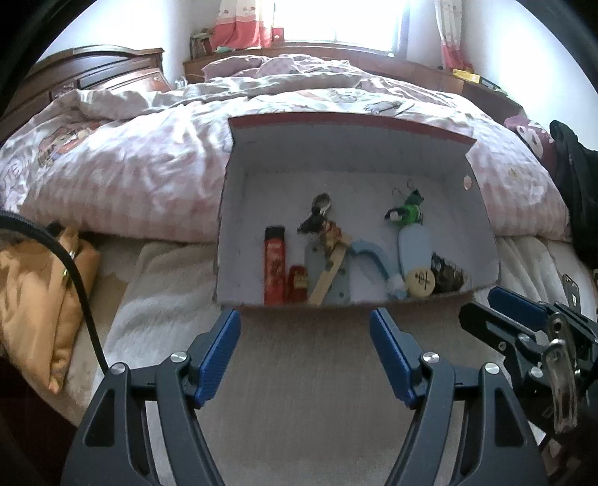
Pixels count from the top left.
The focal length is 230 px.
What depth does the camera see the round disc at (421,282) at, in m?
0.198 meters

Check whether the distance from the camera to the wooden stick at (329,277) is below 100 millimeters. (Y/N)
N

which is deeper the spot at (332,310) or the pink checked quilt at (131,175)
the pink checked quilt at (131,175)

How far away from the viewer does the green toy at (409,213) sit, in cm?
22.2 centimeters

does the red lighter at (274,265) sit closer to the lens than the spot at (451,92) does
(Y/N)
Y

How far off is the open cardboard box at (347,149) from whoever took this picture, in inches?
9.2 inches

